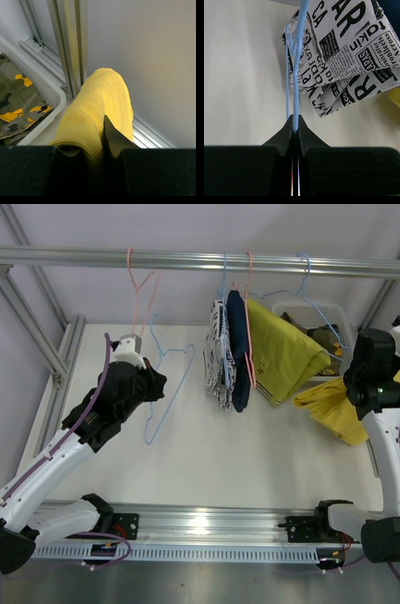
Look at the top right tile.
1. Would you say the point at column 217, row 138 lies more than 700 mm from where the camera is? (Y/N)
N
2. Would you say the point at column 213, row 116 lies more than 600 mm from where the camera is? (Y/N)
N
3. Would you say the point at column 265, row 151 lies more than 20 mm from where the camera is? (Y/N)
Y
4. Would you say the point at column 324, row 123 lies more than 1100 mm from where the camera is? (Y/N)
N
5. Would you say the point at column 330, row 142 lies more than 800 mm from where the camera is? (Y/N)
N
